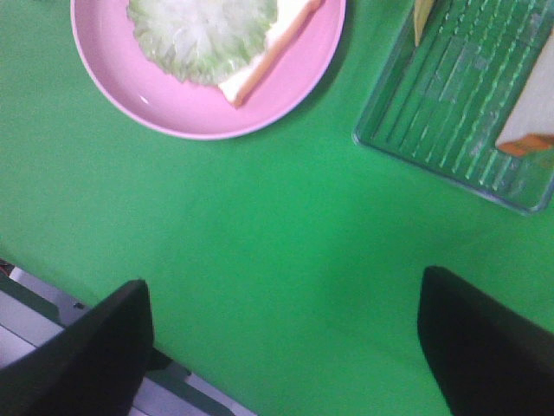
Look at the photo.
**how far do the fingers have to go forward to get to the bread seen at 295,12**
24.9 cm

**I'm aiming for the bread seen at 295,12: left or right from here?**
right

